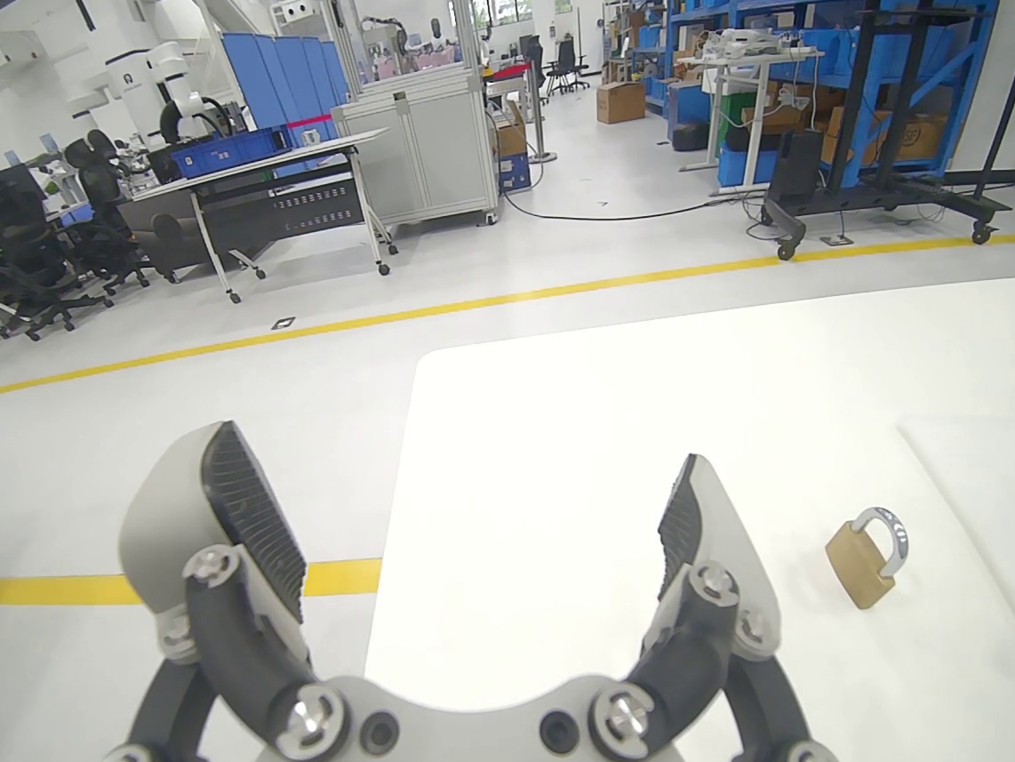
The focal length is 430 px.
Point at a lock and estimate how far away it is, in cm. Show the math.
Position in the image: (862, 563)
Opposite edges: (849, 521), (893, 586)
Span in pixels = √((893 - 849)² + (586 - 521)²) = 78 px
True span ≈ 4.2 cm
Depth = focal length × true span / span in pixels = 430 × 4.2 / 78 = 23.2 cm
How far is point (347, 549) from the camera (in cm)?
121.1
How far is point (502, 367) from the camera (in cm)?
47.4
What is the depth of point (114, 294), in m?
3.414
